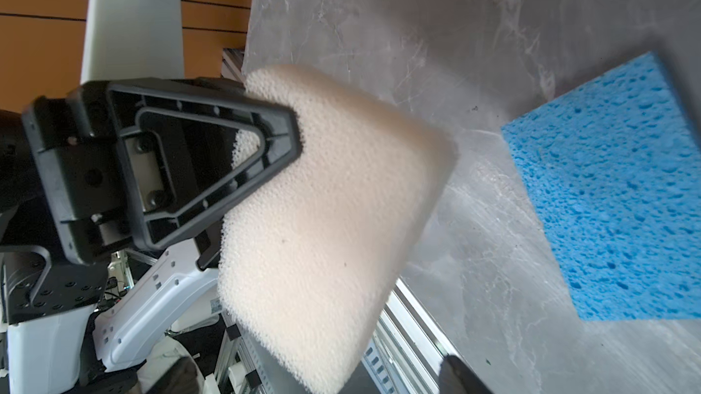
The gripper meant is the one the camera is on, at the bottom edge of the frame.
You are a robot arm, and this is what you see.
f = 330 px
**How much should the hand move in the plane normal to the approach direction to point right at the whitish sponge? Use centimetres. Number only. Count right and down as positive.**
[1, -3]

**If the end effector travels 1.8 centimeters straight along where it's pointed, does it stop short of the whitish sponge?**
yes

